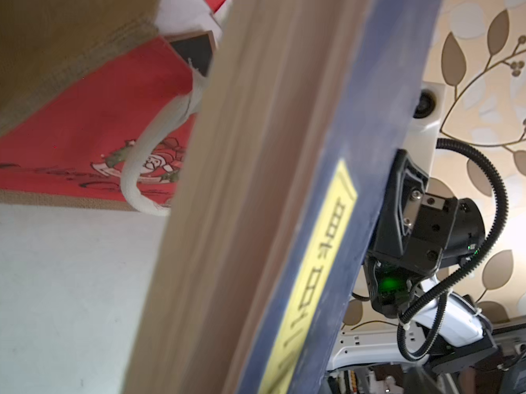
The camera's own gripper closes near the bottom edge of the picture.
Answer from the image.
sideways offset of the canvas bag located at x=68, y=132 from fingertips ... Left by 0.182m
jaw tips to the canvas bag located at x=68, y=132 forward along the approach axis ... 0.153m
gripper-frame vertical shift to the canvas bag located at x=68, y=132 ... Up by 0.061m
